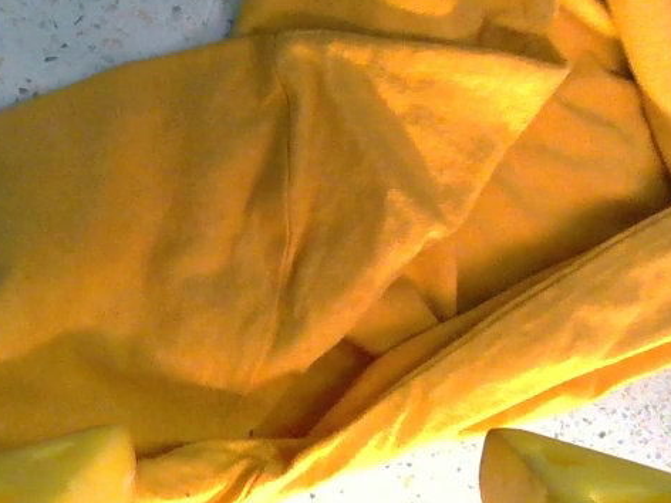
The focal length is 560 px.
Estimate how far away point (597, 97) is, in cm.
20.9
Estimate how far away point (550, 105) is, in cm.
20.1
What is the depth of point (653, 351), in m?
0.234
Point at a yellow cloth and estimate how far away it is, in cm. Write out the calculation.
Pixel: (438, 205)
Endpoints: (236, 37), (390, 457)
Size in pixels = sqrt((390 - 236)^2 + (457 - 37)^2) = 447 px
True size ≈ 12.7 cm
Depth = focal length * true size / size in pixels = 560 * 12.7 / 447 = 15.9 cm
